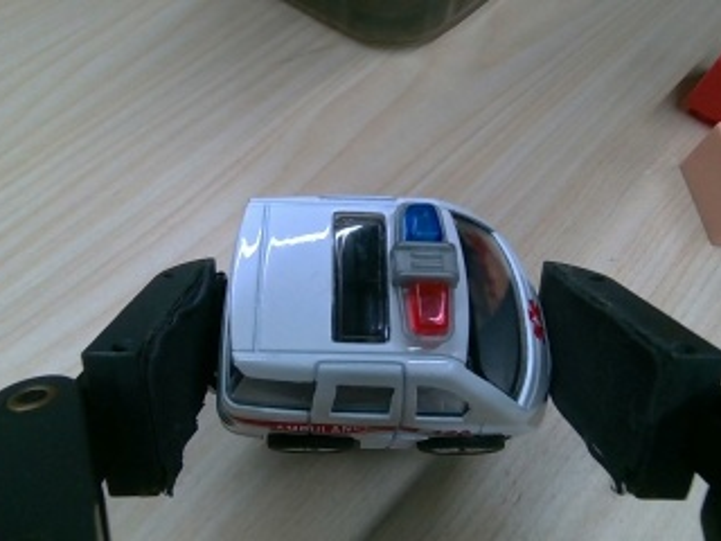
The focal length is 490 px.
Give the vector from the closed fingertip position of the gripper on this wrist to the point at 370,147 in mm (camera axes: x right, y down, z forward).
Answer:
(-1, -49, 54)

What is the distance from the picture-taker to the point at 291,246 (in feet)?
0.26

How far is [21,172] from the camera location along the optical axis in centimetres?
16.1

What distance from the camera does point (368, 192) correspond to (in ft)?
0.52

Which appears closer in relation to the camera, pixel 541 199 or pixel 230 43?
pixel 541 199

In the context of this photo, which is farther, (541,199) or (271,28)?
(271,28)

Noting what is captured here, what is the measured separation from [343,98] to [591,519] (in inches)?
5.87

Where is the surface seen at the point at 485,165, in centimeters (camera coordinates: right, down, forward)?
(4.1, -3.5, 16.5)

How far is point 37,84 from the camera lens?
18.1 cm

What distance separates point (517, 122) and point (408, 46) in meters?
0.05

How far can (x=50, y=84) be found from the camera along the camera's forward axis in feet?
0.59

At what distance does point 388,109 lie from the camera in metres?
0.18

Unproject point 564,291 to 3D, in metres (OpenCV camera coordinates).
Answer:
(0.035, 0.004, 0.087)

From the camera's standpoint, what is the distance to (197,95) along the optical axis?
0.18m

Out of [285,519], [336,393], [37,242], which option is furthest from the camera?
[37,242]

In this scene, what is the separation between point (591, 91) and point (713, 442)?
0.494 feet

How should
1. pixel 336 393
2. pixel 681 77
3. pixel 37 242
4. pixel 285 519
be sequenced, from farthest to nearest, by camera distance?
1. pixel 681 77
2. pixel 37 242
3. pixel 285 519
4. pixel 336 393

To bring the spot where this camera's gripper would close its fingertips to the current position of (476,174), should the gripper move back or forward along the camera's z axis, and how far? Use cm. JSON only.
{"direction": "forward", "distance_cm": 4.9}

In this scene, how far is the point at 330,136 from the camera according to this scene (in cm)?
17.0

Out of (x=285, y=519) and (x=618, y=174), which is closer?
(x=285, y=519)

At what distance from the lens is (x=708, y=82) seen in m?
0.16

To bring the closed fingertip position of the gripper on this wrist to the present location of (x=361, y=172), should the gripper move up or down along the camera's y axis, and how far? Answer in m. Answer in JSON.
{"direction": "up", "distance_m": 0.040}

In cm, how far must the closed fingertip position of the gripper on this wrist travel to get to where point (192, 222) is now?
7.3

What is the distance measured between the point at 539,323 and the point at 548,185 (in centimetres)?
9.0

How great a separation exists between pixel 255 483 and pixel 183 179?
0.323 ft

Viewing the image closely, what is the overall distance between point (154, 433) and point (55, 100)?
0.17m

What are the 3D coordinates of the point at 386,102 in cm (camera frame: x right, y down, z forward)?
(0.9, -6.1, 17.8)
